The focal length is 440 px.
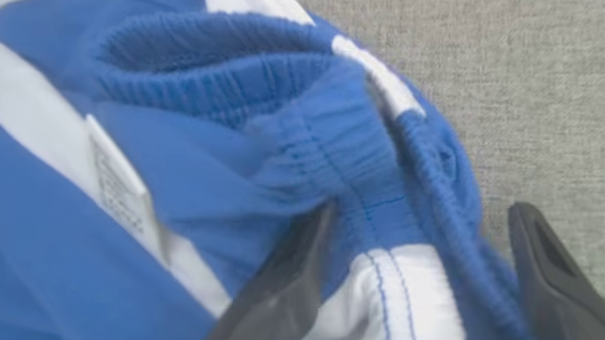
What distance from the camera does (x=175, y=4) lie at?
0.14 m

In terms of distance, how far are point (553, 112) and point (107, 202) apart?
110mm

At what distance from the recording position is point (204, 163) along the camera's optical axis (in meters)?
0.10

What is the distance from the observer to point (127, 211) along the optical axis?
0.345ft

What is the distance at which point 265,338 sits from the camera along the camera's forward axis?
0.240ft

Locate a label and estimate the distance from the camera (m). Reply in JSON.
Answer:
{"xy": [119, 194], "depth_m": 0.105}

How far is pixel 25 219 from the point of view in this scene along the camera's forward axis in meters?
0.12

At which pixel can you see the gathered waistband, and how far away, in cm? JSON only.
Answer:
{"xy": [236, 67], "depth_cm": 10.3}

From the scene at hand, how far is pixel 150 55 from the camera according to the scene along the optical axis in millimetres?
115

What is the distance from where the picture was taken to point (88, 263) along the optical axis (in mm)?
113

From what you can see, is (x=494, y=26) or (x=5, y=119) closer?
(x=494, y=26)

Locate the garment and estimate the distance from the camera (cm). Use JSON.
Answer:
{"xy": [12, 280], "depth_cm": 12.5}

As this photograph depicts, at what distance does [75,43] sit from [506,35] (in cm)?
12.9

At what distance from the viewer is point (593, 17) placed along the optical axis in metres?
0.10

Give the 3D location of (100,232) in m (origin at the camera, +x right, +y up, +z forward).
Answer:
(-0.046, -0.015, 0.113)

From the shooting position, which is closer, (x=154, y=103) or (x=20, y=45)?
(x=154, y=103)

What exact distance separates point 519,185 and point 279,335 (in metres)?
0.07

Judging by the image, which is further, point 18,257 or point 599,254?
point 18,257

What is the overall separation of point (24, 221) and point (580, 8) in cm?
15.1

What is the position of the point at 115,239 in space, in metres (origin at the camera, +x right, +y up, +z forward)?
(-0.042, -0.016, 0.111)
